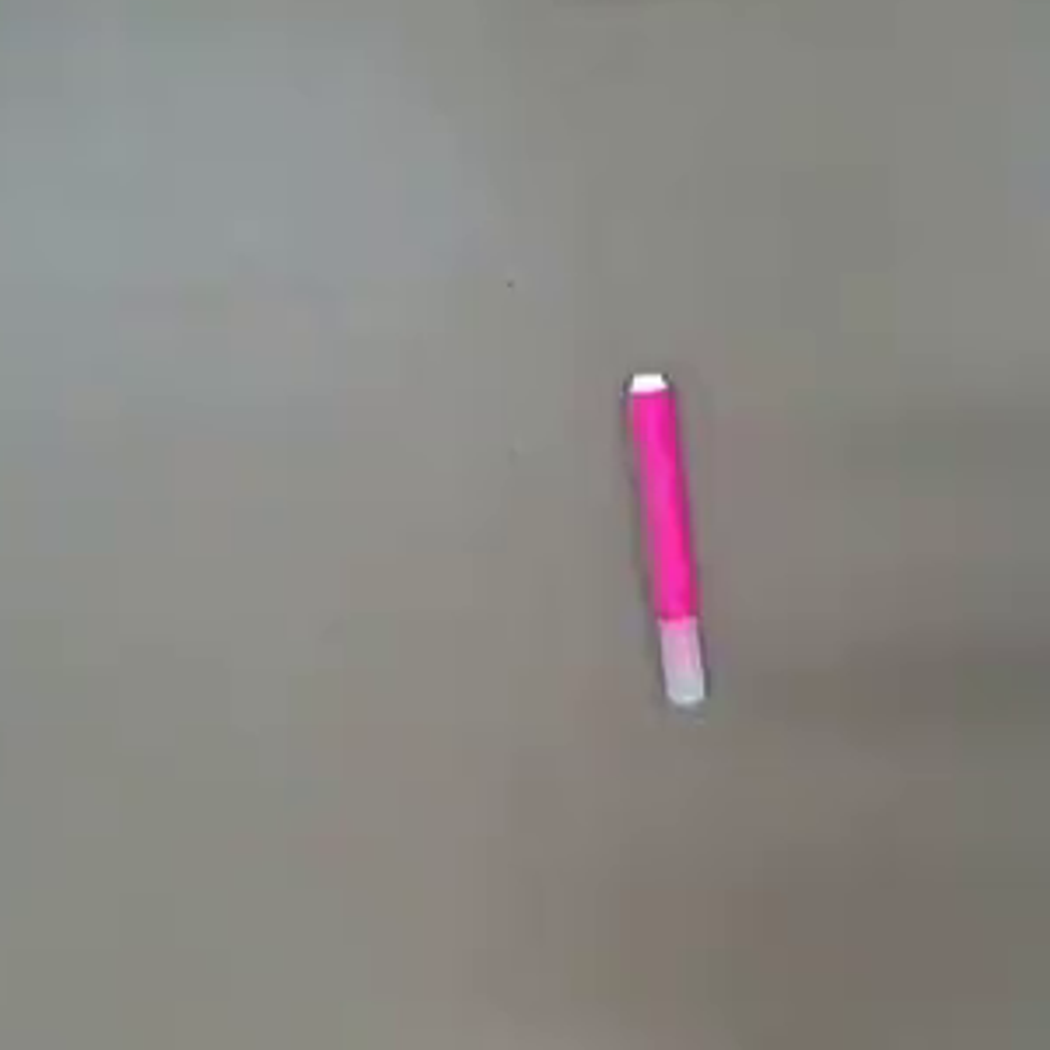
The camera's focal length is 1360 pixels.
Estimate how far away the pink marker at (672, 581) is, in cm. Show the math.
Physical span ≈ 13.4 cm
Endpoints: (650, 374), (686, 705)
Span in the image = √((686 − 650)² + (705 − 374)²) = 333 px
Distance = focal length × physical span / span in the image = 1360 × 13.4 / 333 = 54.7 cm
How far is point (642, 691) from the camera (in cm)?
56.6
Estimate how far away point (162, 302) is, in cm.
52.6
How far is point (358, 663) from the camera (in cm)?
56.4
